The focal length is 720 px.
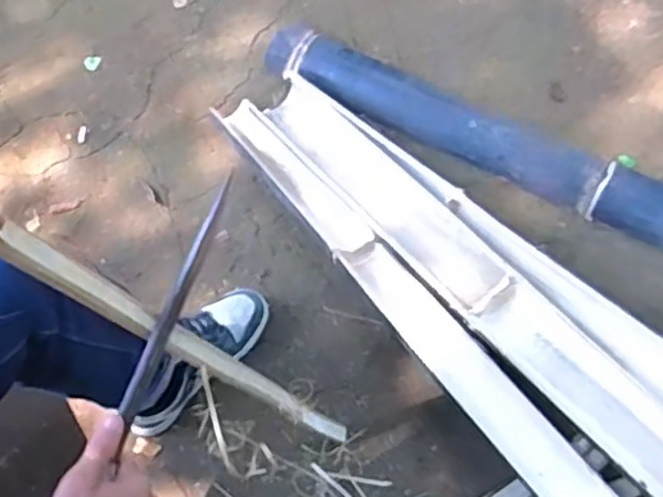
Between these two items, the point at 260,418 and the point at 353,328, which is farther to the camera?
the point at 353,328

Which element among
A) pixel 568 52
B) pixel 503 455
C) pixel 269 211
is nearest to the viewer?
pixel 503 455

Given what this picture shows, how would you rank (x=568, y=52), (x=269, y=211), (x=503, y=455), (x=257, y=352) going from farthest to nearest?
(x=568, y=52) → (x=269, y=211) → (x=257, y=352) → (x=503, y=455)

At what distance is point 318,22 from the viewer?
138.5 cm

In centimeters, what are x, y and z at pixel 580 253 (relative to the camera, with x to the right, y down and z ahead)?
(37.2, 1.2, 118.5)

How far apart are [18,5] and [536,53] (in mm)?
970

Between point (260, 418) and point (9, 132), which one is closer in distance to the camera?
point (260, 418)

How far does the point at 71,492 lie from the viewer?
462 mm

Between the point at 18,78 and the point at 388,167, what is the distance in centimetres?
69.5

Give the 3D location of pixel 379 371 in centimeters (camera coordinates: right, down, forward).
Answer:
(6.5, 17.7, 104.5)

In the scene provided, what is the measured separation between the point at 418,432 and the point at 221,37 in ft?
2.628

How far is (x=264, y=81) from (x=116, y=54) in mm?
293

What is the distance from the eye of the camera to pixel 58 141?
122.6cm

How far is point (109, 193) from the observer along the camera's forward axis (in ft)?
3.831

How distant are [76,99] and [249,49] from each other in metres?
0.327

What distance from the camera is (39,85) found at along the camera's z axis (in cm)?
128.9

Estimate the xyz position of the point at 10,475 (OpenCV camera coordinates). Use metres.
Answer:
(-0.441, 0.313, 0.925)

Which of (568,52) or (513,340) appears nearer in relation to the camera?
(513,340)

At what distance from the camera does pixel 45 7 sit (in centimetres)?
138.7

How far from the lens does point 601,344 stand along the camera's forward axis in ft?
3.376

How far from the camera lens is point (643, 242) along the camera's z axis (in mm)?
1178

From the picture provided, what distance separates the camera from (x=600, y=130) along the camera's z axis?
130.8 centimetres

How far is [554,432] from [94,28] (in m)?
1.065
